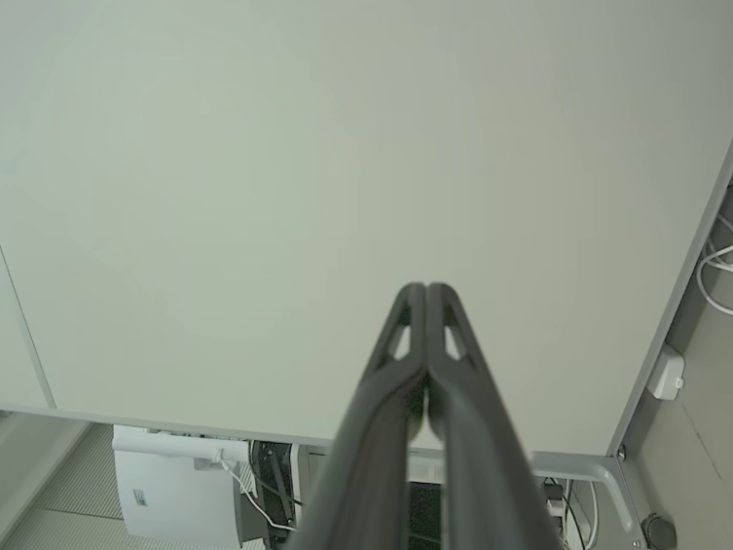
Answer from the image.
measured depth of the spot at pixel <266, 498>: 123.5 cm
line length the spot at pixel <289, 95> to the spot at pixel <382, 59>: 14.0 cm
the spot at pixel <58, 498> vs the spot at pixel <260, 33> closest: the spot at pixel <260, 33>
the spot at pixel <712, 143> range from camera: 62.6 cm
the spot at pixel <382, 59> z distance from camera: 64.4 cm
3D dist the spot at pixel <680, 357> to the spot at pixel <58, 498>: 284.0 cm
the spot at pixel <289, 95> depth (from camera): 68.5 cm
